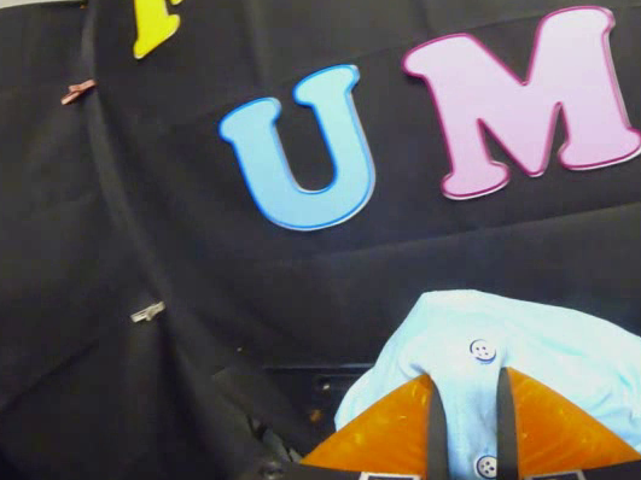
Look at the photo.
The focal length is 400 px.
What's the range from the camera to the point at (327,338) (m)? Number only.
0.898
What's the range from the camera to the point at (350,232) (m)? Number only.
0.745
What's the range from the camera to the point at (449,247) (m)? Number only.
0.670
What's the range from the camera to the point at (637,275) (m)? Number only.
0.528
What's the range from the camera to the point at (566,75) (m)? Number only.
0.466
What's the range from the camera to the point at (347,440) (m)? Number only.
0.097
